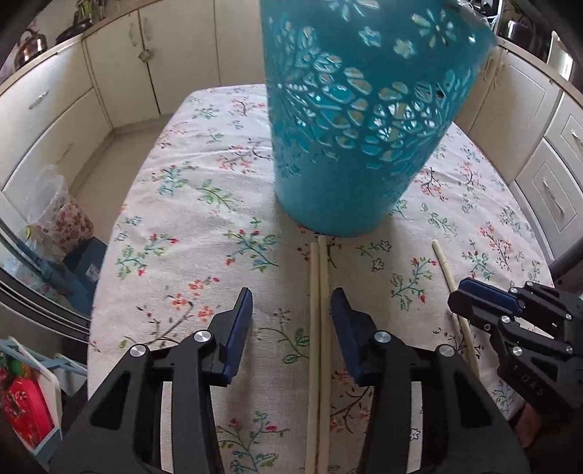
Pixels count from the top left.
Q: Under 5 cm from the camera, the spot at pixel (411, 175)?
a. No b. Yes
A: a
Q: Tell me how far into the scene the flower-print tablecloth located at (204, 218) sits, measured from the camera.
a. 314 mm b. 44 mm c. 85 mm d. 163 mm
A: d
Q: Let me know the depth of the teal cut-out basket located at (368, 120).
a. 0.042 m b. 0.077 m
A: b
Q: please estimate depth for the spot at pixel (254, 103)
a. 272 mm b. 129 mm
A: a
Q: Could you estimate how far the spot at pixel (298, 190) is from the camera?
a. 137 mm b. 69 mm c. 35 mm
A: a
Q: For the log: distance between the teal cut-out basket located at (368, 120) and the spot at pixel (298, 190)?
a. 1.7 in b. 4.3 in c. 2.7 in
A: c
